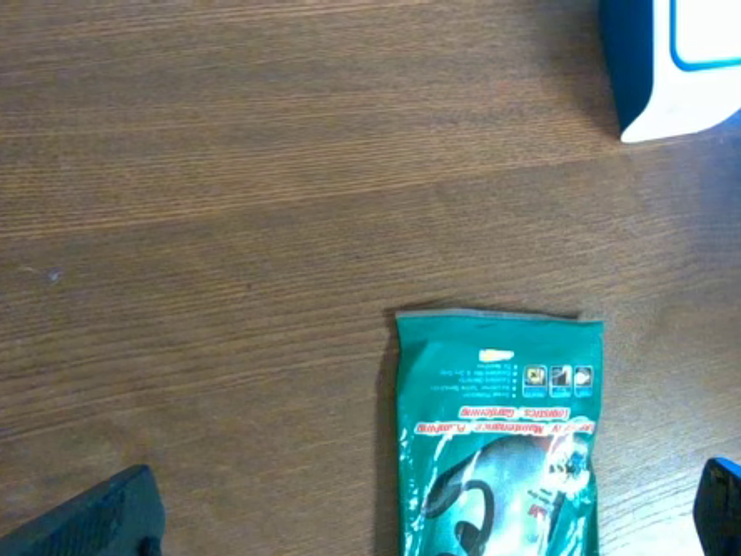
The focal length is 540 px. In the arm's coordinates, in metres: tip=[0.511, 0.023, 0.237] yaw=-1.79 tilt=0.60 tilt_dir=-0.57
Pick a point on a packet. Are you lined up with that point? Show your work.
Packet: at (499, 369)
Spot straight below the gripper: (341, 393)
Offset right in the picture ~ 0.096 m
Offset up in the picture ~ 0.015 m
Picture right, in the arm's axes = (cos(yaw), sin(yaw)) = (cos(-1.79), sin(-1.79)) = (-0.217, -0.976)
Picture up, in the arm's axes = (-sin(yaw), cos(yaw)) = (0.976, -0.217)
Move = offset right * picture right + offset up * picture up = 0.096 * (-0.217, -0.976) + 0.015 * (0.976, -0.217) = (-0.006, -0.097) m
Target = tip + move = (0.511, 0.023) + (-0.006, -0.097) = (0.505, -0.074) m
Distance to move = sqrt((-0.006)**2 + (-0.097)**2) = 0.097 m
Lined up (within 0.02 m)? 0.097 >= 0.02, so no
